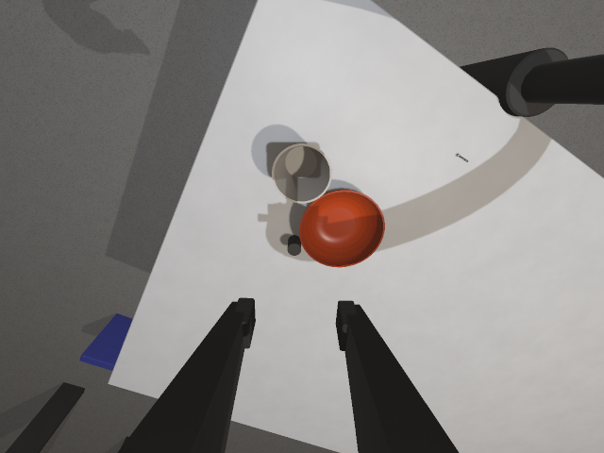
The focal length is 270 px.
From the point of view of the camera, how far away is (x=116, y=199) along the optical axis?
1332 mm

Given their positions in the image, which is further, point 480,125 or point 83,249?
point 83,249

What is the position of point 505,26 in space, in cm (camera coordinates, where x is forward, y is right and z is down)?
(106.1, 80.9, -79.4)

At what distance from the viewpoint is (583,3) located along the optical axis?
1.03m

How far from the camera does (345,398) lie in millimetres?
717

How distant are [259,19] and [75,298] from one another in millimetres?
1913

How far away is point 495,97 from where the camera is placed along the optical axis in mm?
413

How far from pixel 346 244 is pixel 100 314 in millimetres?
1815

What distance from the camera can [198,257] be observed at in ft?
1.72

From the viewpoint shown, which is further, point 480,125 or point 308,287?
point 308,287

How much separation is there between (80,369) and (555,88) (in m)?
2.65

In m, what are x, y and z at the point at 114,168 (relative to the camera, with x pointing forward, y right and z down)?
(1.267, -0.890, -0.276)

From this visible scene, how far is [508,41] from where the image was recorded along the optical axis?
1.08 meters

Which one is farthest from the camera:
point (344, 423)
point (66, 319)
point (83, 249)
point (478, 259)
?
point (66, 319)

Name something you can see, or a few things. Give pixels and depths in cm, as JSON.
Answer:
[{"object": "bowl", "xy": [342, 228], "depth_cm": 49.9}, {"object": "cylinder", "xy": [293, 245], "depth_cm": 47.8}, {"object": "cup", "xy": [302, 173], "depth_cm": 45.3}]

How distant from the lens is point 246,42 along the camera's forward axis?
0.38m

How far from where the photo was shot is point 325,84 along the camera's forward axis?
40.1 centimetres

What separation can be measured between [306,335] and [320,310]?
0.08 metres
